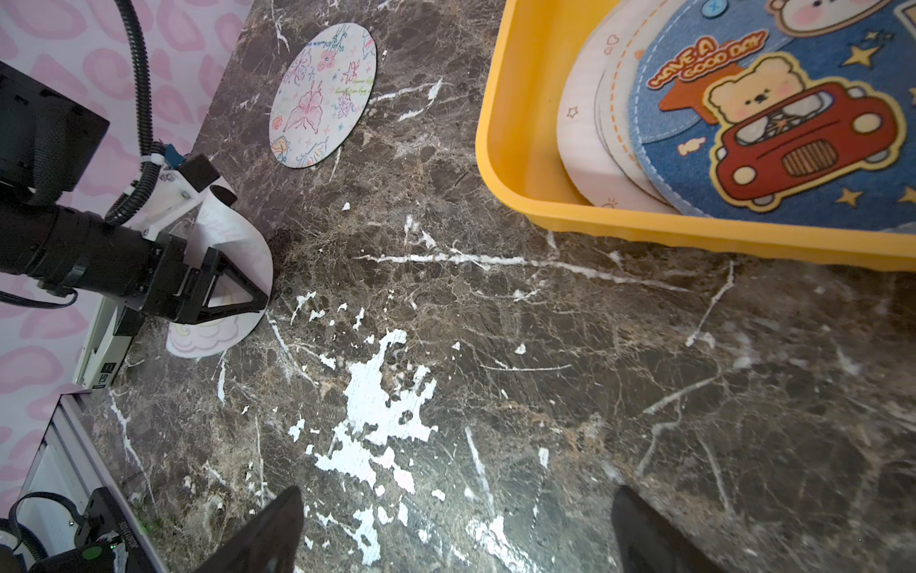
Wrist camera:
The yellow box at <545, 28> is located 29.4 cm from the end effector's fingertips.
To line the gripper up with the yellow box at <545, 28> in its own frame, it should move 6.5 cm to the right and 14.4 cm up.
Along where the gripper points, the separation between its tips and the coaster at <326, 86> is 39.1 cm.
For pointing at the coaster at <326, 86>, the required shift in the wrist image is up.
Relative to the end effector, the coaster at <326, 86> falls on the left.
